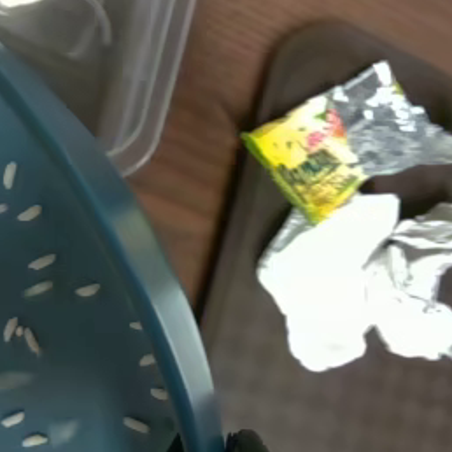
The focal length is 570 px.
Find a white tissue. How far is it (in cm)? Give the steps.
Location: (353, 270)
Edges: (377, 194), (380, 336)
Span in the image = √((380 - 377)² + (336 - 194)²) = 142 px
Actual span ≈ 7.5 cm
Distance = focal length × actual span / span in the image = 570 × 7.5 / 142 = 30.1 cm
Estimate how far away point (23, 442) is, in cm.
13.2
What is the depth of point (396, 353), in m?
0.326
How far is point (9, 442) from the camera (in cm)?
13.4
